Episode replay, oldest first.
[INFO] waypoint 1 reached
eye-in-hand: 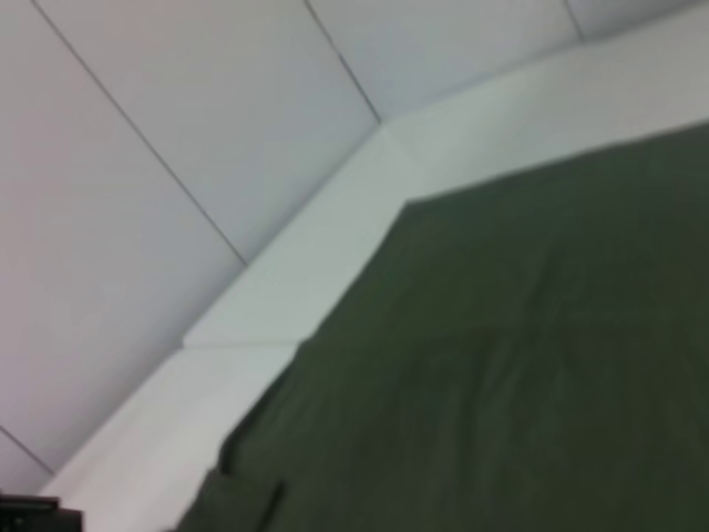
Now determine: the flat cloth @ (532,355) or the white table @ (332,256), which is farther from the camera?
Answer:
white table
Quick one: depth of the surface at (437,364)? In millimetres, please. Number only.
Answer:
529
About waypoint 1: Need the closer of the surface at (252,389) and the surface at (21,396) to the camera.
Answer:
surface at (252,389)
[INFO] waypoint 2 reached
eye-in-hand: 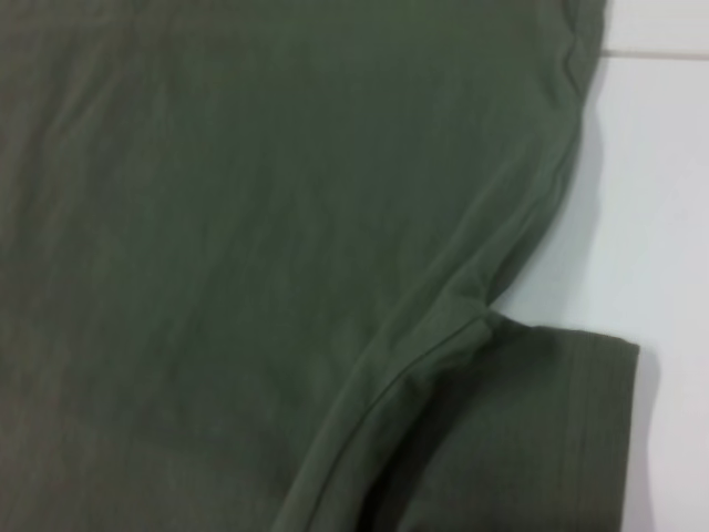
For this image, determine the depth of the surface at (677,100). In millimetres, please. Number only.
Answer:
280
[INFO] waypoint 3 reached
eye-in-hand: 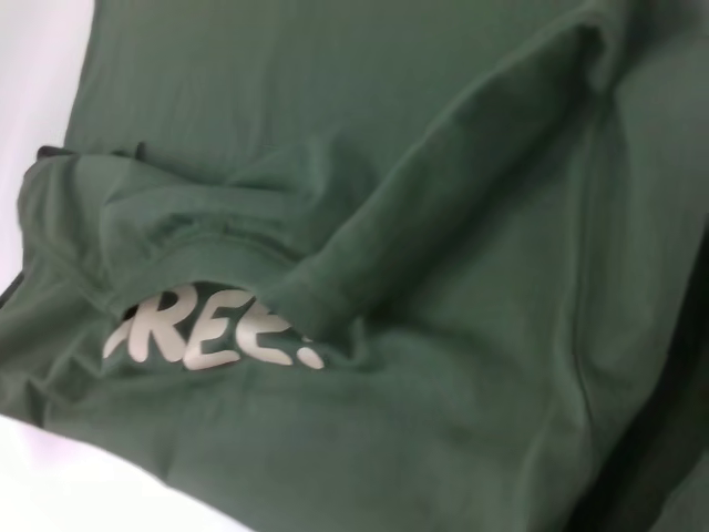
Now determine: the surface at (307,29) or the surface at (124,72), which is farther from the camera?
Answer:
surface at (124,72)
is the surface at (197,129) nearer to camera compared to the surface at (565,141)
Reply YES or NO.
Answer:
NO
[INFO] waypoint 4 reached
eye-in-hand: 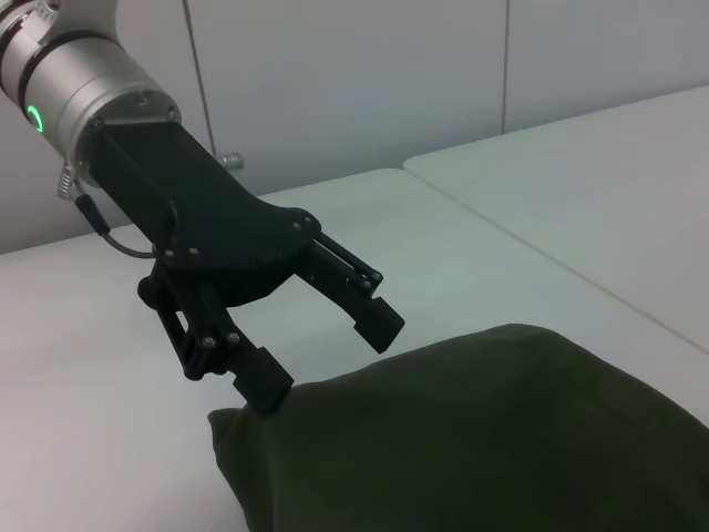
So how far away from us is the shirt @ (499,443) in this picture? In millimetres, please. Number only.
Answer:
378
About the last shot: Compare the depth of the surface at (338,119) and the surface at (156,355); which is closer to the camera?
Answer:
surface at (156,355)
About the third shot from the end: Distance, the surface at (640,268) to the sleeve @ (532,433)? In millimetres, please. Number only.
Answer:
74
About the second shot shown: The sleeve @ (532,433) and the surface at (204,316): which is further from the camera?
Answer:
surface at (204,316)
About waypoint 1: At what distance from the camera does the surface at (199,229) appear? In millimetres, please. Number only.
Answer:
991
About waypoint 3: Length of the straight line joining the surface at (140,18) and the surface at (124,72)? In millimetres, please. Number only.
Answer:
43
